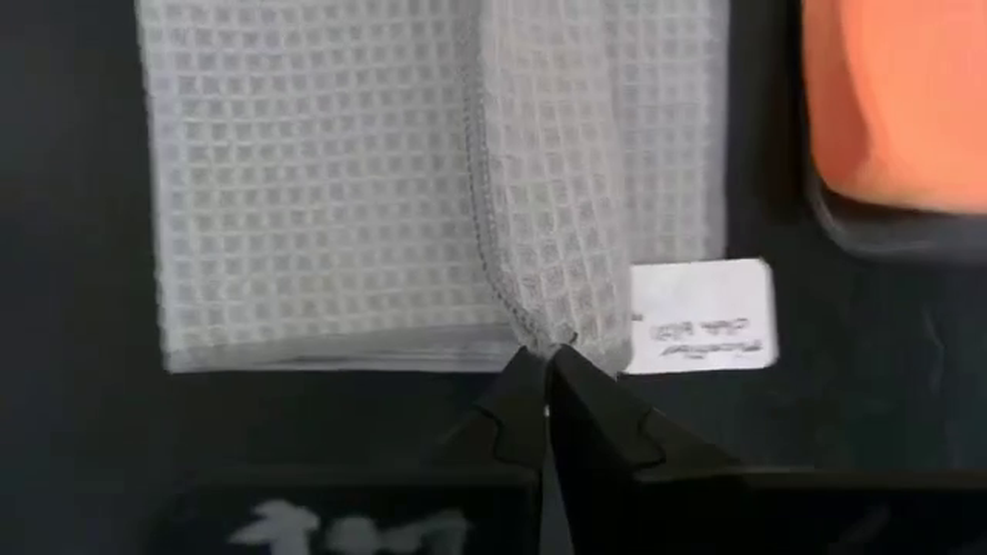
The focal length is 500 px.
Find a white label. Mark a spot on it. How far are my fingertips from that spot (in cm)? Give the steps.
Where the fingertips would meet: at (544, 366), depth ~ 10.9 cm
White label: at (702, 315), depth ~ 17.2 cm
Forward = object depth - fingertip depth = 17.2 - 10.9 = 6.3 cm
Right of the fingertips ~ 6.0 cm
Down from the fingertips ~ -0.7 cm
Straight-line distance = sqrt(forward**2 + right**2 + down**2) = sqrt(6.3**2 + 6.0**2 + (-0.7)**2) = 8.7 cm
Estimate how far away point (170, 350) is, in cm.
15.9
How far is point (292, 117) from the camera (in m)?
0.162
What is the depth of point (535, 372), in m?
0.088
